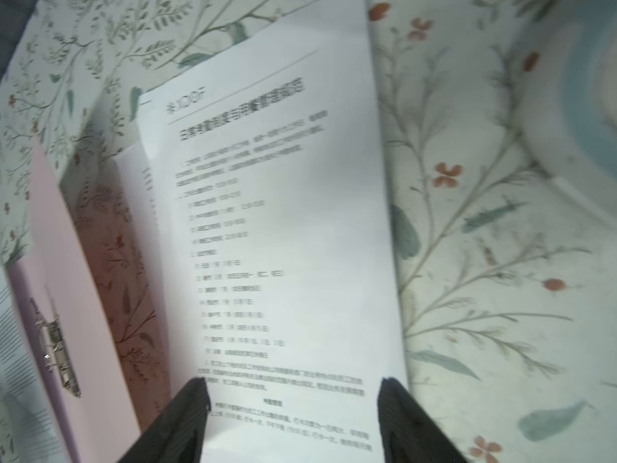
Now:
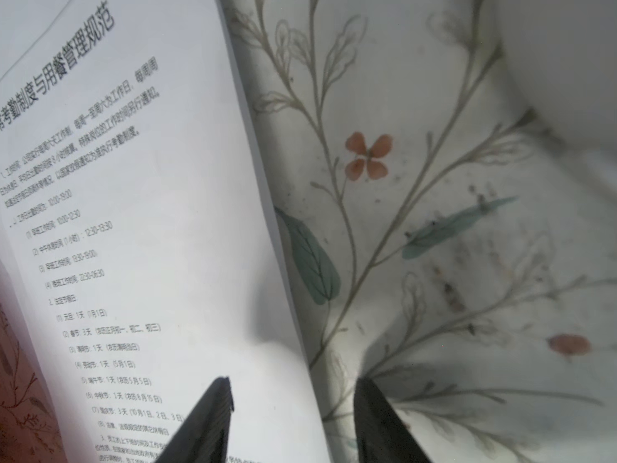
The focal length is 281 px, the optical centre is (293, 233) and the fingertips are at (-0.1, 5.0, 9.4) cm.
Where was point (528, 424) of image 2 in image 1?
[530, 335]
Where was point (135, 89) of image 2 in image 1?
[307, 125]
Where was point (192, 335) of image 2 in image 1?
[308, 279]
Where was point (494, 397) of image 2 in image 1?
[511, 318]
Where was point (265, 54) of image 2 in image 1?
[392, 116]
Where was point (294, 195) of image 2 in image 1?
[398, 193]
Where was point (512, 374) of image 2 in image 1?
[522, 303]
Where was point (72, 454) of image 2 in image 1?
[175, 376]
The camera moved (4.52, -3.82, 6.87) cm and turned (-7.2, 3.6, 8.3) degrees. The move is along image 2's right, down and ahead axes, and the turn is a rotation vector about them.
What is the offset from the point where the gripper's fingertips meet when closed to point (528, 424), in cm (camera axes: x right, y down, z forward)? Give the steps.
Match in image 1: (530, 335)
Lens distortion: small
Corrected for the turn = (530, 335) rotated by (7.2, -3.6, -8.3) degrees = (504, 262)
Shift in y = 262 - 424 = -162 px
Pixels from centre = 262 - 233 = 29 px
Depth = (focal length × move down - pixels from centre × move ahead) / shift = (281 × (-3.82) - 29 × 6.87) / (-162) = (-1073.42 - 199.23) / (-162) = -1272.65 / (-162) = 7.9 cm
Right of the camera ≈ 6.7 cm
Down from the camera ≈ 5.0 cm
From the fingertips = (right, down, depth) - fingertips = (6.7, 5.0, 7.9) - (-0.1, 5.0, 9.4) = (6.8, 0.0, -1.5) cm
Is that point where the fingertips would close? no
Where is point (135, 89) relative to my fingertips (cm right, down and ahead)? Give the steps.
Match in image 1: (307, 125)
Lens distortion: small
Corrected for the turn = (307, 125) rotated by (7.2, -3.6, -8.3) degrees = (270, 83)
Shift in x = 270 - 135 = 135 px
Pixels from centre = 270 - 293 = -23 px
Depth = (focal length × move right - pixels from centre × move ahead) / shift = (281 × 4.52 - (-23) × 6.87) / 135 = (1270.12 - (-158.01)) / 135 = 1428.13 / 135 = 10.6 cm
Right of the camera ≈ -6.0 cm
Down from the camera ≈ -5.1 cm
From the fingertips = (right, down, depth) - fingertips = (-6.0, -5.1, 10.6) - (-0.1, 5.0, 9.4) = (-5.9, -10.1, 1.2) cm
Is that point where the fingertips would close? no
